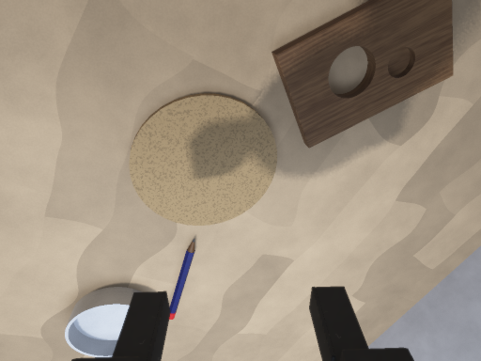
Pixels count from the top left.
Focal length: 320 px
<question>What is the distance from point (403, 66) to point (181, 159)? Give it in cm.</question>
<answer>Around 15.7 cm.</answer>
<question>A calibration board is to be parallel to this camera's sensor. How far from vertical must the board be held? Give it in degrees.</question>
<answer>Around 55 degrees.</answer>
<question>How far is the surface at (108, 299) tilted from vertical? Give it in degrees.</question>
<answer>Around 4 degrees.</answer>
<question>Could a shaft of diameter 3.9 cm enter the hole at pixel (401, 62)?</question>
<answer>No.</answer>
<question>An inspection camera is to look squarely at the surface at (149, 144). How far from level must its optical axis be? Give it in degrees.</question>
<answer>Around 90 degrees.</answer>
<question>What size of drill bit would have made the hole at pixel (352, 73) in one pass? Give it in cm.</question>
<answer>Around 3.1 cm.</answer>
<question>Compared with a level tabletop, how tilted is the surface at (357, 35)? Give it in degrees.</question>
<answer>Around 0 degrees.</answer>
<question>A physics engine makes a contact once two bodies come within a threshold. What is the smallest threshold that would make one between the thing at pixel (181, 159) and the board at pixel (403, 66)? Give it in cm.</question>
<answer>Around 1.9 cm.</answer>
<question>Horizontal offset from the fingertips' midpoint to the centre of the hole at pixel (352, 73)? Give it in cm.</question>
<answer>Around 11.7 cm.</answer>
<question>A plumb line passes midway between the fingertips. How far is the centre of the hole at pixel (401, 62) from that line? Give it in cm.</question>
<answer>Around 14.7 cm.</answer>
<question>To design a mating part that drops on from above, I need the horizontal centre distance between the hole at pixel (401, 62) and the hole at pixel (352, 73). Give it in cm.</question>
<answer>Around 3.3 cm.</answer>
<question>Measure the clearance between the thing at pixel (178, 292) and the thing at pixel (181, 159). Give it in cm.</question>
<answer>Around 1.3 cm.</answer>
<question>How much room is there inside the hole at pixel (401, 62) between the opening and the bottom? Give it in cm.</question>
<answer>Around 0.5 cm.</answer>
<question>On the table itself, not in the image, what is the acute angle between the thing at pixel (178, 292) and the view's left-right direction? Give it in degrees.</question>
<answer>Around 72 degrees.</answer>
